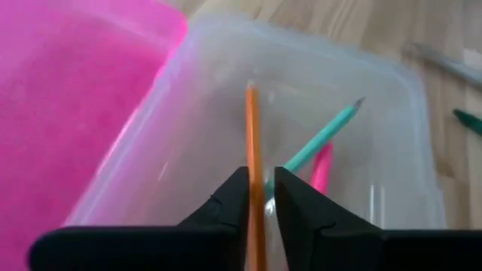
Looking down the gripper's axis, the fingertips are behind the pink-red pen seen at (321, 168) by 1.4 cm.
From the hand's current position, the pink-red pen seen at (321, 168) is to the right.
